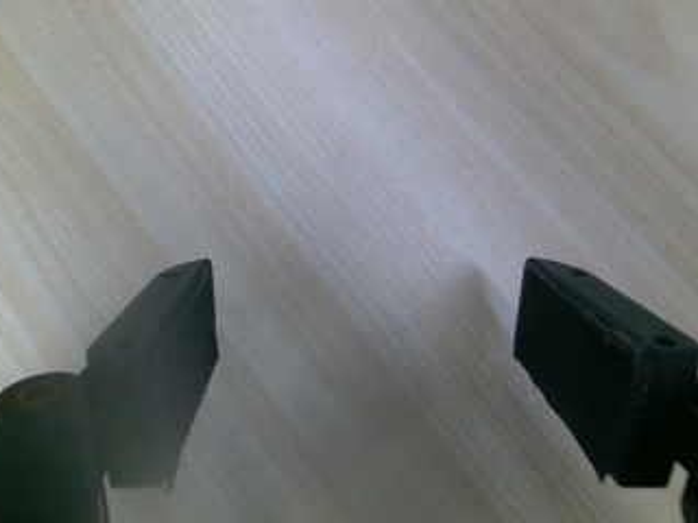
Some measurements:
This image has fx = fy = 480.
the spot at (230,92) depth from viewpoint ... 124mm
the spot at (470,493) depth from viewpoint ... 122mm
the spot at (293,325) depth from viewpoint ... 122mm
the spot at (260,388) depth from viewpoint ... 121mm
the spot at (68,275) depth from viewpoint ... 120mm
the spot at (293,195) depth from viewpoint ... 123mm
